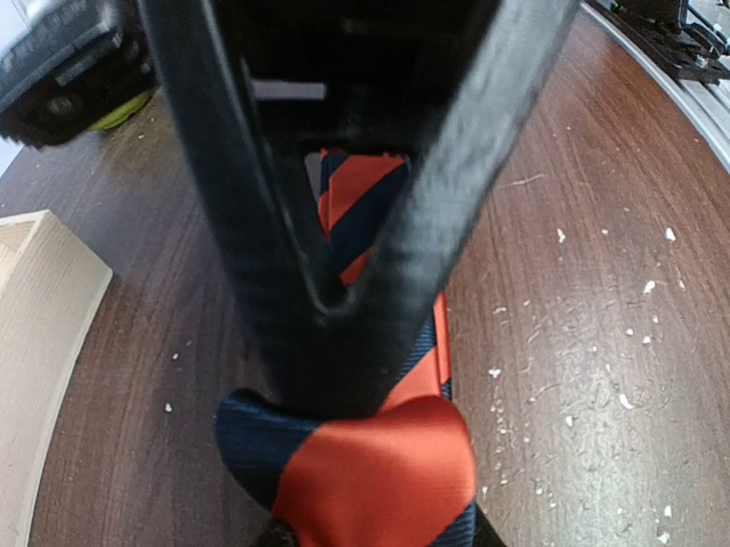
Of the spot at [306, 490] and the spot at [601, 55], nearest the camera position is the spot at [306, 490].
The spot at [84, 508] is farther from the camera than the spot at [210, 145] by 7 cm.
From where the picture was taken, the spot at [606, 324] is about 12 cm away.
The estimated depth of the spot at [266, 532] from the camera is 6 cm.
The range from the camera to the spot at [538, 250] is 14 cm.
Measured in 3D, the distance from the spot at [266, 532] to the spot at [606, 324] is 12 cm.
